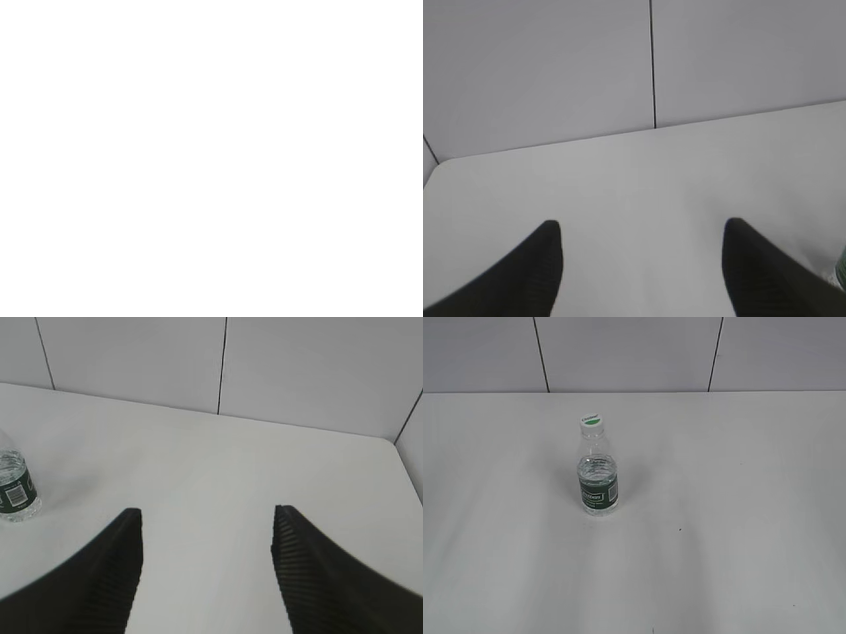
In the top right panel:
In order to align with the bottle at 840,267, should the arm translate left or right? Should be right.
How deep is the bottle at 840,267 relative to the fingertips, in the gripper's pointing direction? Approximately 15.3 cm.
